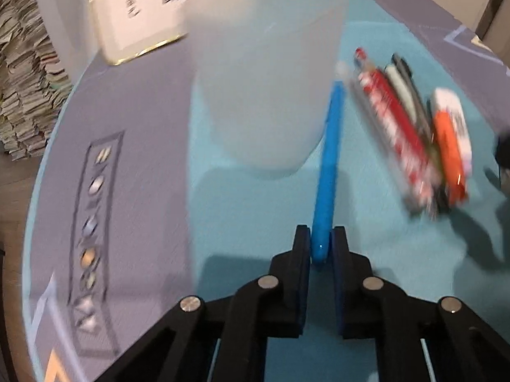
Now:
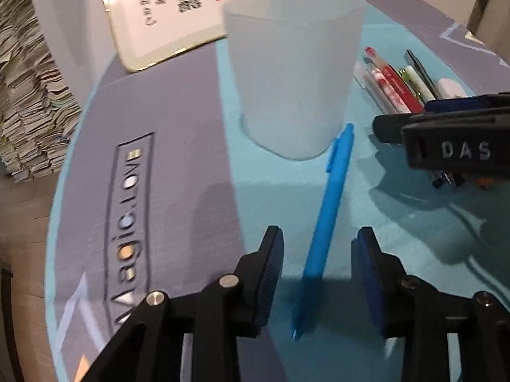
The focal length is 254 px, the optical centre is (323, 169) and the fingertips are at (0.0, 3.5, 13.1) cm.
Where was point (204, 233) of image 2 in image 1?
[159, 245]
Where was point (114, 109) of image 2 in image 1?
[92, 105]
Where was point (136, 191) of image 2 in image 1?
[100, 195]
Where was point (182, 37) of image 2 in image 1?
[165, 28]
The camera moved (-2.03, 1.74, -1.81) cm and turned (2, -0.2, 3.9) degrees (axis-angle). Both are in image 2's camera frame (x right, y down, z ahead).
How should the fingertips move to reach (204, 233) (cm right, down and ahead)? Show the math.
Same point in image 1: (159, 245)
Lens distortion: too large to triangulate
Estimated depth ~ 13.2 cm
Right of the camera ~ -6.9 cm
Down from the camera ~ 3.7 cm
From the fingertips = (right, down, depth) - fingertips = (-6.9, 3.7, 13.2) - (0.0, 3.5, 13.1) = (-6.9, 0.2, 0.1) cm
Would closing now pinch that exact spot? no
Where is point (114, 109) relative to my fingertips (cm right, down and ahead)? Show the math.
Same point in image 1: (92, 105)
Lens distortion: too large to triangulate
Estimated depth ~ 18.6 cm
Right of the camera ~ -21.2 cm
Down from the camera ~ -6.1 cm
From the fingertips = (right, down, depth) - fingertips = (-21.2, -6.1, 18.6) - (0.0, 3.5, 13.1) = (-21.2, -9.6, 5.5) cm
Would closing now pinch that exact spot? no
